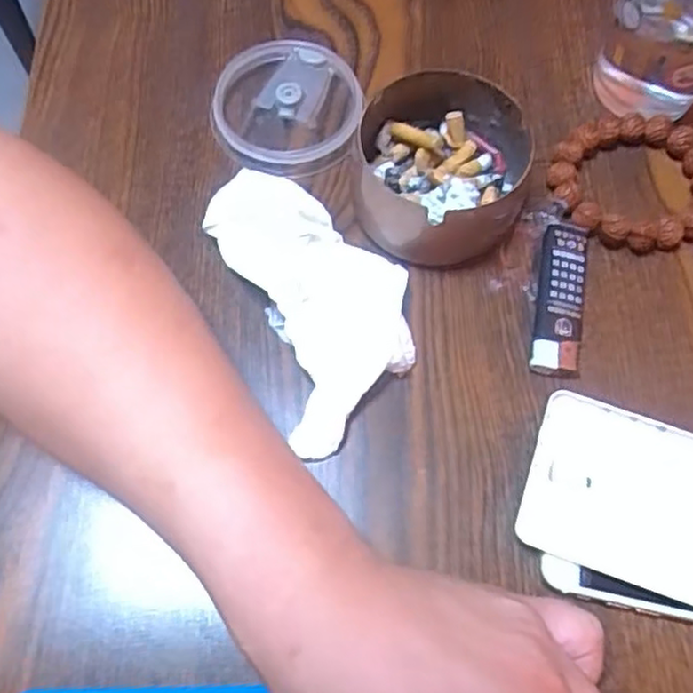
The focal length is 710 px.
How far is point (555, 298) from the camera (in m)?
0.34
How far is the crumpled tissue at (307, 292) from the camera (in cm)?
34.6
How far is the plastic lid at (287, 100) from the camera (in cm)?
39.1
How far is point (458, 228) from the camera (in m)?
0.33
